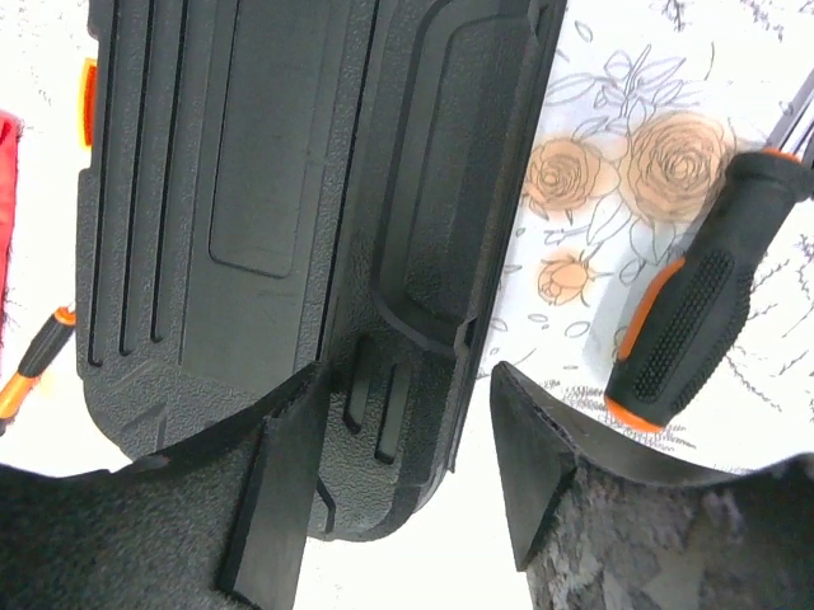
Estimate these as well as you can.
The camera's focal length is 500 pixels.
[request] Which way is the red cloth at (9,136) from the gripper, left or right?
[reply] left
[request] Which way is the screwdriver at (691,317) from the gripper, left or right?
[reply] right
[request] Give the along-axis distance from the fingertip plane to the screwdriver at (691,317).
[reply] 16 mm
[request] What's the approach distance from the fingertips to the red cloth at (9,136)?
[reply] 142 mm
